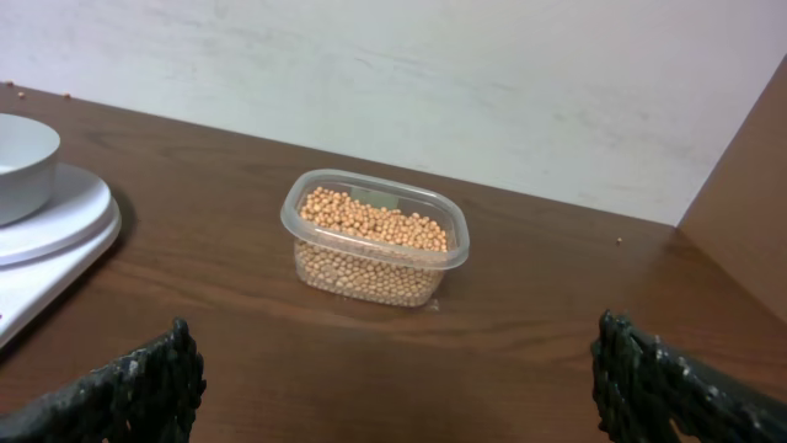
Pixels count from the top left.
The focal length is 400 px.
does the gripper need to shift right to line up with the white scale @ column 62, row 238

Nope

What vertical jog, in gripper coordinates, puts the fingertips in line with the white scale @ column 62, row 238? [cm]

The gripper should go 5.7 centimetres down.

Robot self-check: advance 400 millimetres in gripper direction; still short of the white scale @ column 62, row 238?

Nope

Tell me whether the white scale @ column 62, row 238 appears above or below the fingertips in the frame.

The white scale @ column 62, row 238 appears above the fingertips in the frame.

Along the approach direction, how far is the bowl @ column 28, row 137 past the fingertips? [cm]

22.8 centimetres more.

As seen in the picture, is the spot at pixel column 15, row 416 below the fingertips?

Yep.

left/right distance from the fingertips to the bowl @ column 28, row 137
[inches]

My estimate is 10.9 inches to the left.

